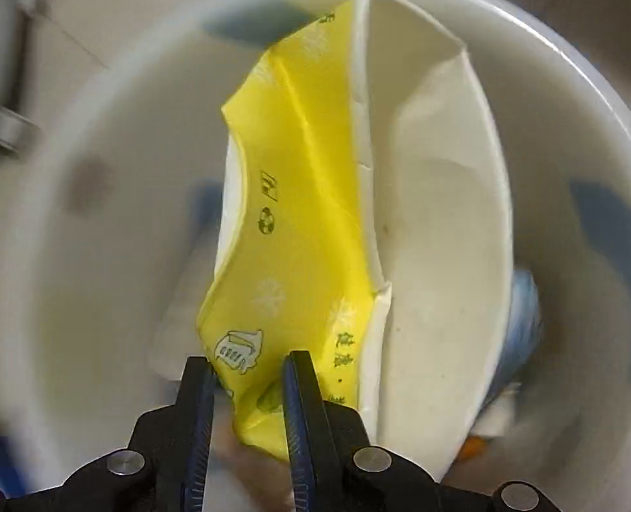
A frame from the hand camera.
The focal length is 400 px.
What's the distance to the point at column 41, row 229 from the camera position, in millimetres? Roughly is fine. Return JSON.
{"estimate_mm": 117}

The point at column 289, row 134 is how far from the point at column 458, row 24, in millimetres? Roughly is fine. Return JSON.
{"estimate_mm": 51}

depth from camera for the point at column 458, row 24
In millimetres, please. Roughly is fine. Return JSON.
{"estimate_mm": 96}

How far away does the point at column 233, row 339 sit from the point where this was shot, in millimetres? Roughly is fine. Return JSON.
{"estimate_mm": 98}

